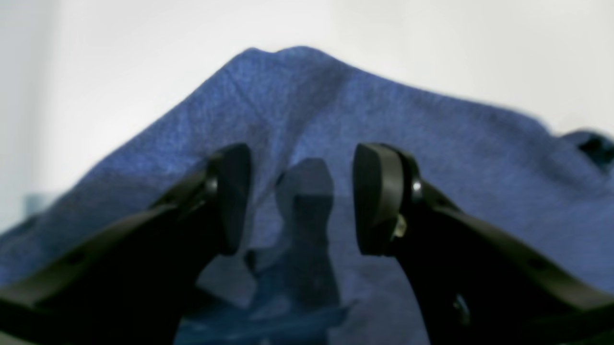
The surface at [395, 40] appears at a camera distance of 0.188 m.
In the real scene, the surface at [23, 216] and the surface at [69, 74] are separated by 0.071 m, point to point.
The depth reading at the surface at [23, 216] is 0.117 m.
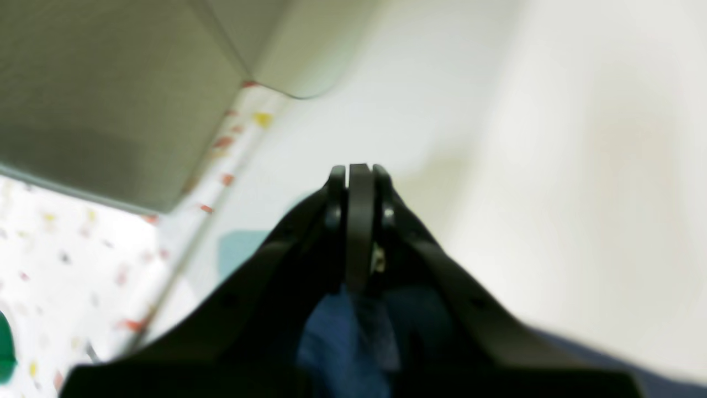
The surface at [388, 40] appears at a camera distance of 0.192 m.
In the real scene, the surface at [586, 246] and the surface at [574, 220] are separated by 0.015 m, point to point.
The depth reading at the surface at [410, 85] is 0.186 m.
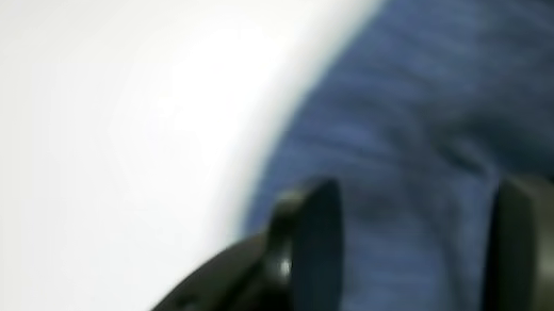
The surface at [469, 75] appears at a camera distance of 0.155 m.
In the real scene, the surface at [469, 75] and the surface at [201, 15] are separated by 0.074 m, point to point.
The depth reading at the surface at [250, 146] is 0.170 m.
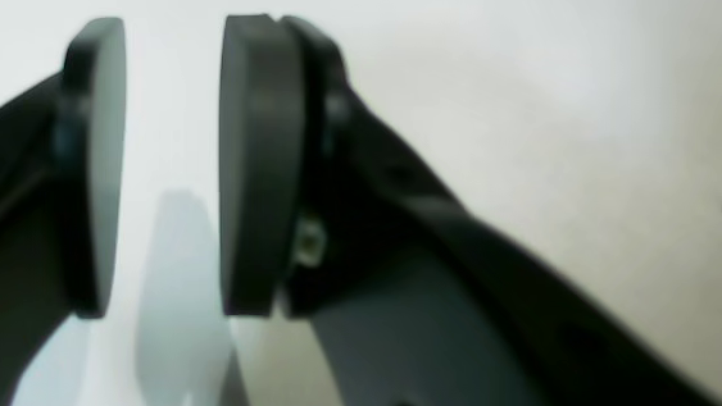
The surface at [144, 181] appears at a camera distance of 0.156 m.
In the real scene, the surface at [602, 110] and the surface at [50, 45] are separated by 0.128 m, point to point.
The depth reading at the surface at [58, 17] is 0.163 m.
